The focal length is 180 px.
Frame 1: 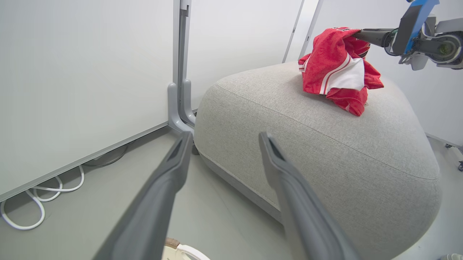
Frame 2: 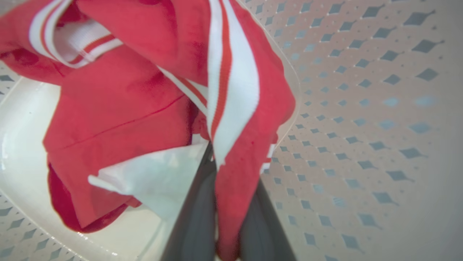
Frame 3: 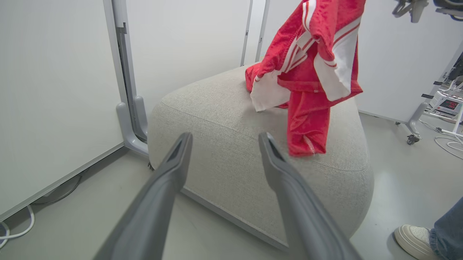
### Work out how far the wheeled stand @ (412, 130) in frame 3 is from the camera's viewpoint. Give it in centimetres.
113.2 centimetres.

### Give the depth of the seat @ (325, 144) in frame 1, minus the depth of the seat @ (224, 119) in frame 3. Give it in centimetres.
-7.0 centimetres.

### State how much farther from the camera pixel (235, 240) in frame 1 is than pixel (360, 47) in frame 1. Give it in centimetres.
11.7 centimetres.

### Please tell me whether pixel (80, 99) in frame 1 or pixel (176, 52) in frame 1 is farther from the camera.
Pixel (176, 52) in frame 1.

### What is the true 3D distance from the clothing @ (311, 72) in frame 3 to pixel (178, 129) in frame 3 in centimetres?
30.9 centimetres.

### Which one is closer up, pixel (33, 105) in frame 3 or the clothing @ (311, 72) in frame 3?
The clothing @ (311, 72) in frame 3.

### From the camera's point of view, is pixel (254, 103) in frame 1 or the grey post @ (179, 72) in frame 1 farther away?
The grey post @ (179, 72) in frame 1.

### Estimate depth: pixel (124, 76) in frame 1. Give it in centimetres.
50.7 centimetres.

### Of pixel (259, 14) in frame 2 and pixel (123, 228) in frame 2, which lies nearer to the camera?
Pixel (259, 14) in frame 2.

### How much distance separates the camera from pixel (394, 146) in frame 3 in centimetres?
104.4 centimetres.

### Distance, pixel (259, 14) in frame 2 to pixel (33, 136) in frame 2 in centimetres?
20.6 centimetres.

